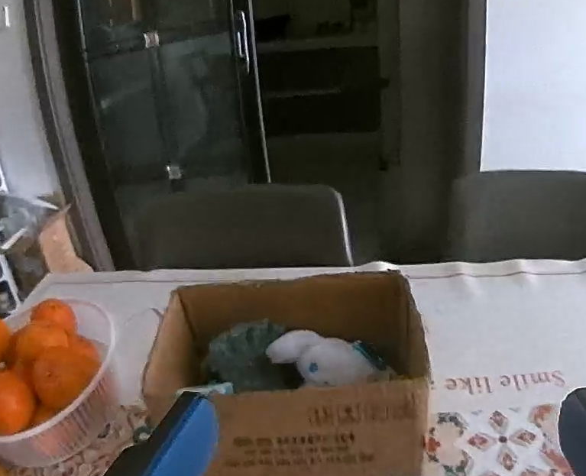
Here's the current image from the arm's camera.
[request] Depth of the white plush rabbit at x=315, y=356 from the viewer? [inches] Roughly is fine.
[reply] Roughly 18 inches.
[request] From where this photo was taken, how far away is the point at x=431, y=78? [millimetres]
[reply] 1546 millimetres.
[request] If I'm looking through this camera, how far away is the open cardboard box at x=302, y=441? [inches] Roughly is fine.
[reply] The depth is 14 inches.
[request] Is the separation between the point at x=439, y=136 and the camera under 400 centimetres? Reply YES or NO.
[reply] YES.
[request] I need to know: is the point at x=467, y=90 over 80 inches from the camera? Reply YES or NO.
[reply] NO.
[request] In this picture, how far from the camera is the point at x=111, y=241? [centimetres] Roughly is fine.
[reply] The depth is 195 centimetres.
